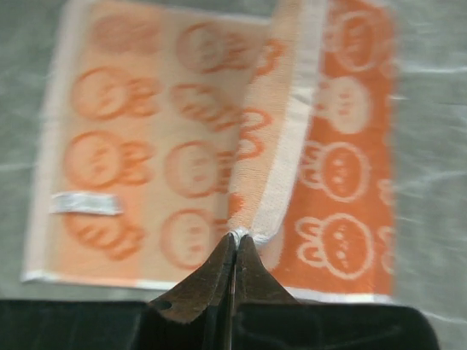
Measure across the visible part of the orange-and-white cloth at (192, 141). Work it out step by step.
Actual span ≈ 29.7 cm
Opposite edges: (43, 135), (386, 151)
Span in the image = √((386 − 43)² + (151 − 135)²) = 343 px
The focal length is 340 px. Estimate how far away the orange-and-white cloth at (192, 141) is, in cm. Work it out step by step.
Distance = focal length × actual span ÷ span in the image = 340 × 29.7 ÷ 343 = 29.4 cm
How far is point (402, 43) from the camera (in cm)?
33.4
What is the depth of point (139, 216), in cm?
26.9
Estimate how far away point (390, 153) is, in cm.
31.0
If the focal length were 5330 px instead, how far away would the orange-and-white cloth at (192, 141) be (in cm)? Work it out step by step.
Distance = focal length × actual span ÷ span in the image = 5330 × 29.7 ÷ 343 = 461.5 cm
